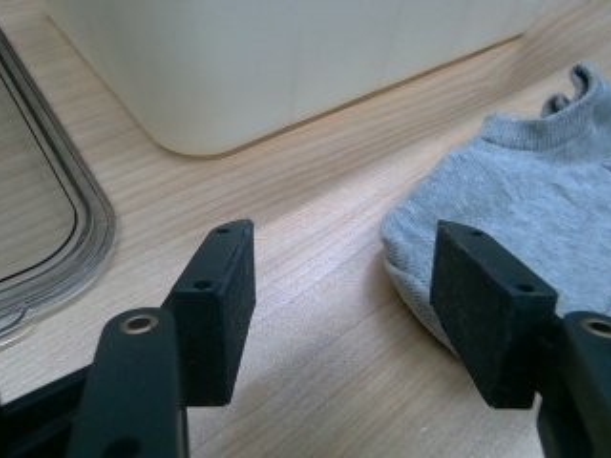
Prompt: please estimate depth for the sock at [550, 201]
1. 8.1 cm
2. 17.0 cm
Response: 2

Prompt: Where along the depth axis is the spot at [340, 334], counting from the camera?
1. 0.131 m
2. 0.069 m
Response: 1

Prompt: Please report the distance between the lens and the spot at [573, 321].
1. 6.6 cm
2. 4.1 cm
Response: 1

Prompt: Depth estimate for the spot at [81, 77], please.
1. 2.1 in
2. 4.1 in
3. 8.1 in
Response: 3

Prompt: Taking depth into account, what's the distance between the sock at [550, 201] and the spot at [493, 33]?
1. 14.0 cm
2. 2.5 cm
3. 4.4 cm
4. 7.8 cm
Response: 1

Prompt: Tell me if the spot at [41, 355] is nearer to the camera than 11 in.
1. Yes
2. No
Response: 1

